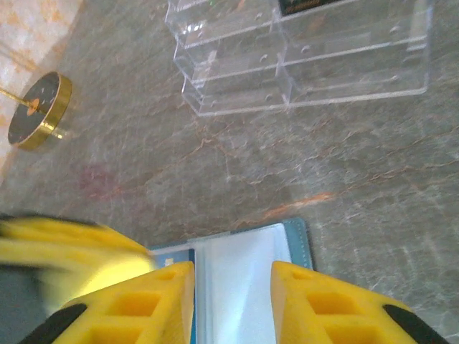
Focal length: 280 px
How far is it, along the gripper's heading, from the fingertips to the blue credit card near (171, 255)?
about 11.7 centimeters
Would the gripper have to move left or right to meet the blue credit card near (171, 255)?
left
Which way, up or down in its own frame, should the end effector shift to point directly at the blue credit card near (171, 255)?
down
